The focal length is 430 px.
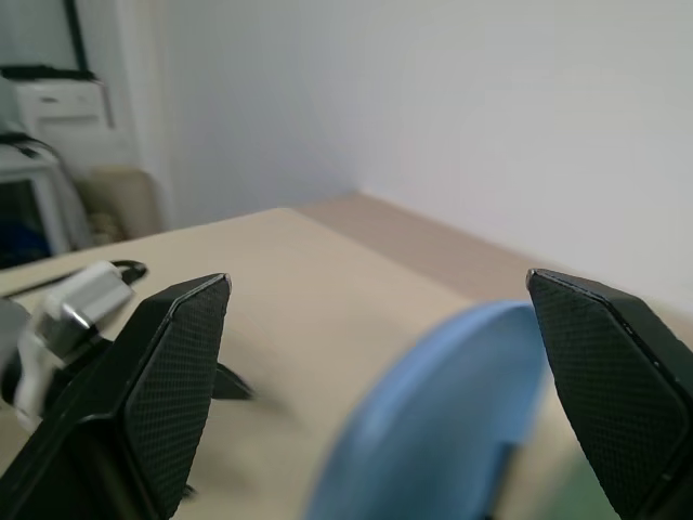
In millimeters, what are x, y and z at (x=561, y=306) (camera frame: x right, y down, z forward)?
(46, 10, 88)

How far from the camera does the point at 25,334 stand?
22.7 centimetres

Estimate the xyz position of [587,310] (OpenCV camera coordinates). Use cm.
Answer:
(4.5, 0.9, 7.8)

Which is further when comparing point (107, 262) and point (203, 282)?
point (107, 262)

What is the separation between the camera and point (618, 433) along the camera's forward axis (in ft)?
0.229

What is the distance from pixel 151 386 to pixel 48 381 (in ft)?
0.701

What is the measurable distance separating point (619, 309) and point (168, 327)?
0.248ft

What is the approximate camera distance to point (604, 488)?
2.84 inches

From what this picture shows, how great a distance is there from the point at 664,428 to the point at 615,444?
1.2 centimetres

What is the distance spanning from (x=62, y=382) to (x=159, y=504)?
0.205 metres

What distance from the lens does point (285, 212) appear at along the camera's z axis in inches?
32.40

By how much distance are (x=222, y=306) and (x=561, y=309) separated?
74 mm

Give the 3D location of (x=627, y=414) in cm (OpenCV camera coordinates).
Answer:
(4.6, 2.5, 6.8)

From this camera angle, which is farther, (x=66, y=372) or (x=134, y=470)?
(x=66, y=372)

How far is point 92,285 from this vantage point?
230mm

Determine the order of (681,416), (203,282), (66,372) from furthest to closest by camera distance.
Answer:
(66,372), (203,282), (681,416)

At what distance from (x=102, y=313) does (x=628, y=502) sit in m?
0.238

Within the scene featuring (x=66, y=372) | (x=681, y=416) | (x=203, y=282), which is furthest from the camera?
(x=66, y=372)

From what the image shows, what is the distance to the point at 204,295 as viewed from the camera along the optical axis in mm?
86

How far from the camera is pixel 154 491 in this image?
62 millimetres

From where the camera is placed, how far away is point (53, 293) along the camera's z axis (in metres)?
0.220

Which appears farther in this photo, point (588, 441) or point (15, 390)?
point (15, 390)

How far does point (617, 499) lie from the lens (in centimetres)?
6.9
